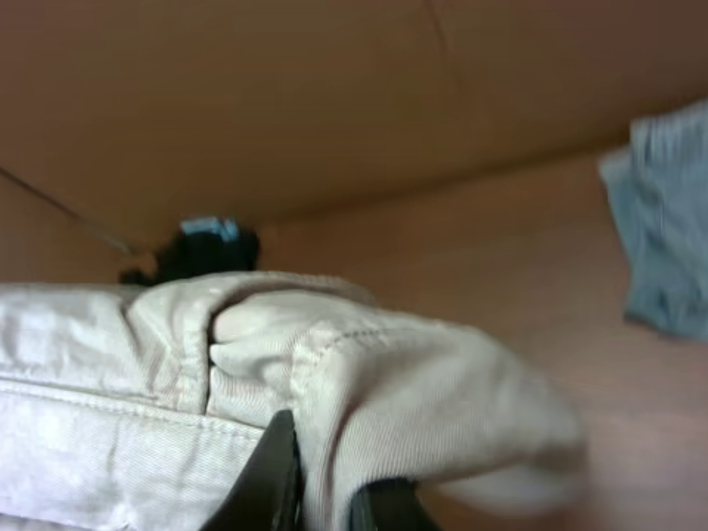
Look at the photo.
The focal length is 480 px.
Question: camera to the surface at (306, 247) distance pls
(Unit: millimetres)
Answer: ~876 mm

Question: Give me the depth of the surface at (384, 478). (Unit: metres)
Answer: ~0.066 m

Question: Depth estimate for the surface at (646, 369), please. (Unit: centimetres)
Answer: ~54.1 cm

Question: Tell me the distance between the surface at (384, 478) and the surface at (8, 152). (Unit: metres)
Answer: ~1.002 m

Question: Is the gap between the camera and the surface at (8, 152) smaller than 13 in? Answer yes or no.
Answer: no

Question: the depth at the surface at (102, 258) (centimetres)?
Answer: ~113.6 cm

